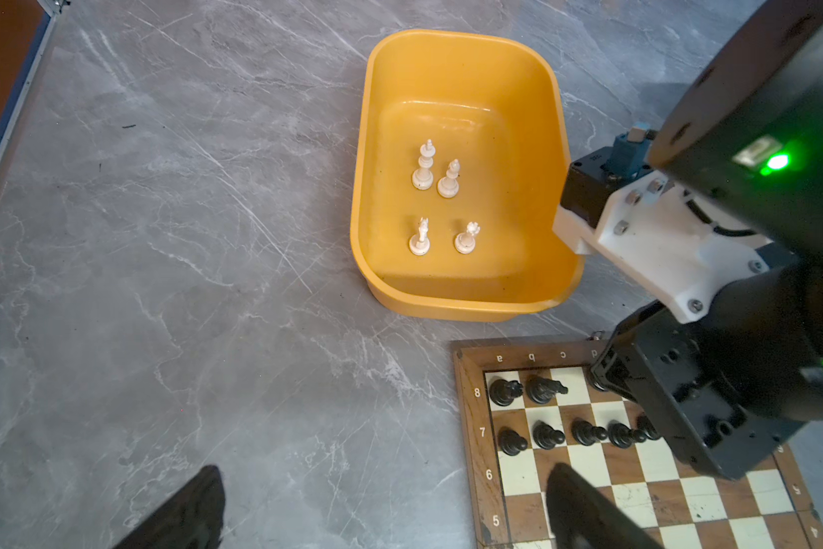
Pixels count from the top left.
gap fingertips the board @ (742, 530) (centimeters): 29
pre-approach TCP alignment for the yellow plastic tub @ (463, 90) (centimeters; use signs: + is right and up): [+8, +11]
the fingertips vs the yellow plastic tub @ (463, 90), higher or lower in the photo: lower
